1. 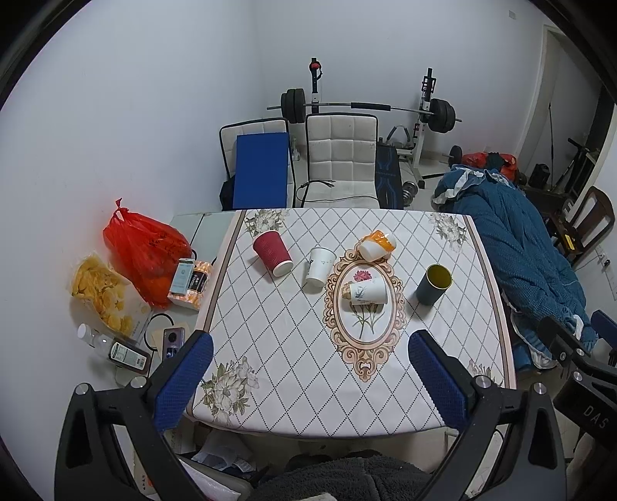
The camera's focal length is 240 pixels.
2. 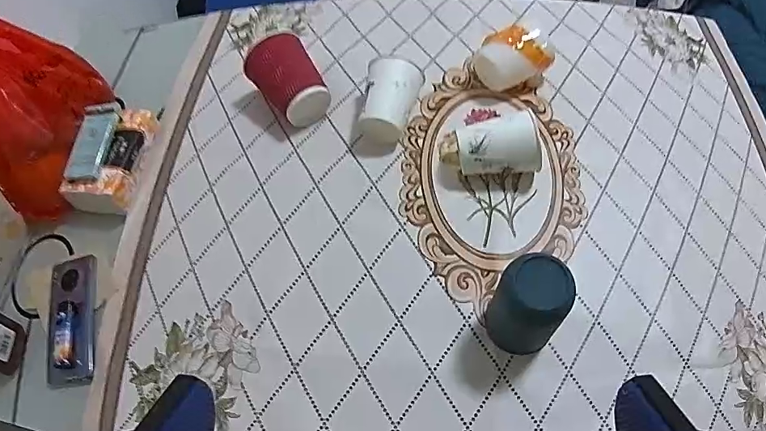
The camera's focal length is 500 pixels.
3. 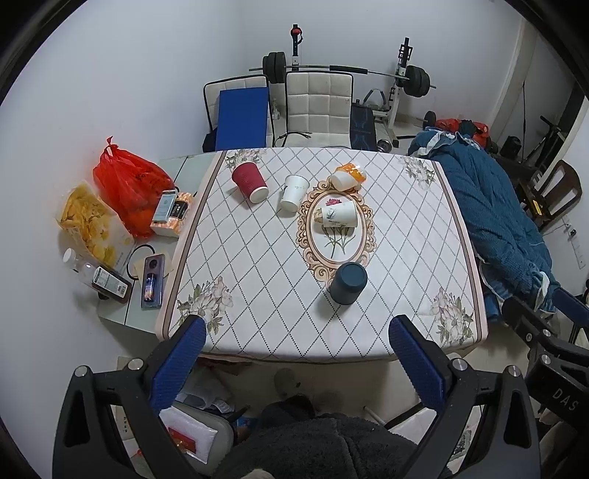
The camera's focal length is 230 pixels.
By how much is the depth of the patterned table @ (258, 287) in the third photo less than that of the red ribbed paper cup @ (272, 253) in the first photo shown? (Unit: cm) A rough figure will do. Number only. 9
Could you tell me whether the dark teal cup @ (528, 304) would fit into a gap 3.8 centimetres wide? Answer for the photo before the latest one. no
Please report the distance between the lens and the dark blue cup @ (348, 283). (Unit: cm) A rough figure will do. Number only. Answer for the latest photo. 42
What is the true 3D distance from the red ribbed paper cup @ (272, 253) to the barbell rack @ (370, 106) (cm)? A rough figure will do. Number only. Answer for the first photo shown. 171
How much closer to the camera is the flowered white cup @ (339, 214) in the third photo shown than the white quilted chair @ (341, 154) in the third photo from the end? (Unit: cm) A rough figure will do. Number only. 70
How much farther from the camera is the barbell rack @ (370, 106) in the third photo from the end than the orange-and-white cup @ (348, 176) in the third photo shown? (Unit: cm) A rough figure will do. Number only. 100
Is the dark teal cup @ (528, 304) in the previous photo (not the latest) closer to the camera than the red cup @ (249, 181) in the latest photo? yes
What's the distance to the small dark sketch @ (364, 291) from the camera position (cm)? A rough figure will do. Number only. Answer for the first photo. 55
